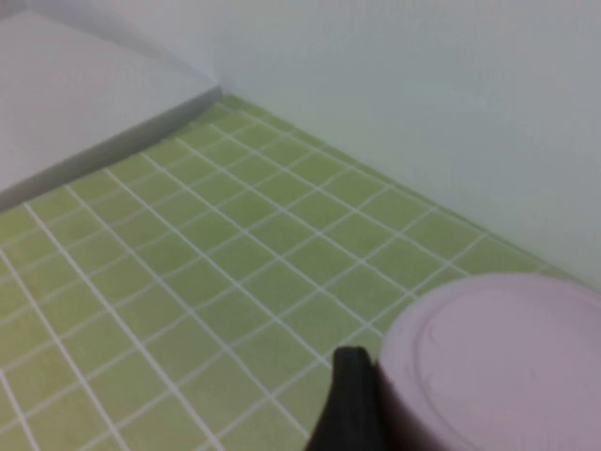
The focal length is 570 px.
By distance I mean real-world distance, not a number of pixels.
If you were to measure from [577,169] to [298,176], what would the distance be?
26.3 cm

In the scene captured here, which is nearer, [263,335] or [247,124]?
[263,335]

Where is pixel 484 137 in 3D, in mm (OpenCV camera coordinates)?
(129, -65, 388)

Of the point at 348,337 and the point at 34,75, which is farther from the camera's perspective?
the point at 34,75

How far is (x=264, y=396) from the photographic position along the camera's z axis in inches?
13.90

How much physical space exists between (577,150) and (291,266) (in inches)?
8.48

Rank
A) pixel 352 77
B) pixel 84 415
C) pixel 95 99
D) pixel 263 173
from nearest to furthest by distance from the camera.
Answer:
pixel 84 415 < pixel 352 77 < pixel 263 173 < pixel 95 99

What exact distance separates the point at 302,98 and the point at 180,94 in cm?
20.9

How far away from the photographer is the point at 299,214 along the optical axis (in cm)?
49.9

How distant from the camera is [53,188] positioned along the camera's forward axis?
606mm

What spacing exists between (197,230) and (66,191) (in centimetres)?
17.6

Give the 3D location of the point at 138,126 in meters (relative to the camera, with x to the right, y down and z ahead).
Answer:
(-0.177, -0.122, 0.651)

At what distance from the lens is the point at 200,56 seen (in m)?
0.67

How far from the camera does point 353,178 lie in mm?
530

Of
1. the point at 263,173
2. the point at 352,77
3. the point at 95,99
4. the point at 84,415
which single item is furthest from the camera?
the point at 95,99

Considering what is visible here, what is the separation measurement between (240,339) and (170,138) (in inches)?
12.79

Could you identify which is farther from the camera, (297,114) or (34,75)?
(34,75)

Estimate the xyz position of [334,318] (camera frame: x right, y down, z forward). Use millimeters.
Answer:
(29, 60, 397)

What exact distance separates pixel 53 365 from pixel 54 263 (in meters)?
0.12

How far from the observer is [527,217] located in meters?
0.39

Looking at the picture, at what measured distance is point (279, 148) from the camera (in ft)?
1.94

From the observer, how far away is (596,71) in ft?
1.00

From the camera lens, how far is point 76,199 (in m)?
0.57
